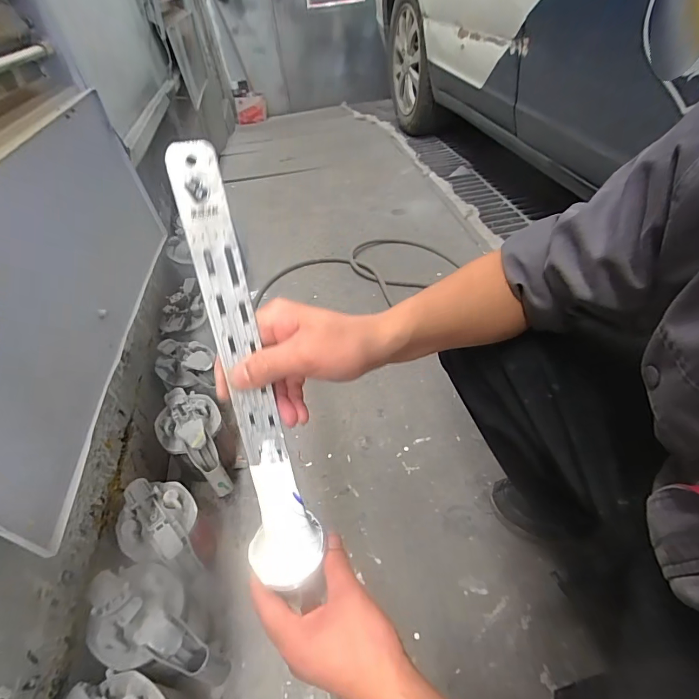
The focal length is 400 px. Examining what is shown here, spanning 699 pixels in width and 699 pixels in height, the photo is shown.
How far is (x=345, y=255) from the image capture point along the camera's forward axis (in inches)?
52.31

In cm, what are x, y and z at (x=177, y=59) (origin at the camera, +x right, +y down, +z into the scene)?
(-66.9, -112.6, 157.1)

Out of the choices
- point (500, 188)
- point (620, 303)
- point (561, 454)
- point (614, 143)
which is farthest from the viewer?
point (500, 188)

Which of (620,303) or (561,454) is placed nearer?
(620,303)

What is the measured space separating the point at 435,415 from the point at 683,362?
1.980ft

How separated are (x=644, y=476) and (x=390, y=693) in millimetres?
310

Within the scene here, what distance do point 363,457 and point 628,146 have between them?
0.827 metres

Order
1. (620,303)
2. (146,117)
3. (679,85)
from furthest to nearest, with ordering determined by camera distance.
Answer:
(146,117), (679,85), (620,303)

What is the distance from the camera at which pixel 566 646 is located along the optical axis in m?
0.568

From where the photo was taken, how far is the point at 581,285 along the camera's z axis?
1.131 feet

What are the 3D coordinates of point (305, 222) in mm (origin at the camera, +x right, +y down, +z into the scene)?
(-185, -540, 1715)

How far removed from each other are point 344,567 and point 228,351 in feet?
0.675

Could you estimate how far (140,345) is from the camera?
0.834 meters

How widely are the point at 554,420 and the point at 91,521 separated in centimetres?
61.6

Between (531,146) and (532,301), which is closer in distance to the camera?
(532,301)

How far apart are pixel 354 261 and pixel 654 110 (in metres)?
0.769

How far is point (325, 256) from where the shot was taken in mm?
1372

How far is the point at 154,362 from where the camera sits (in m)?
0.865

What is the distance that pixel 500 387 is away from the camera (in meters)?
0.478

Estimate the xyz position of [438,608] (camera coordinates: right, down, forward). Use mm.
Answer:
(135, 393, 613)

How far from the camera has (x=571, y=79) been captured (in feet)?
2.920

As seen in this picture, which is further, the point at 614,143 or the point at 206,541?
the point at 614,143

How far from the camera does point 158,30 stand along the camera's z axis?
1449mm
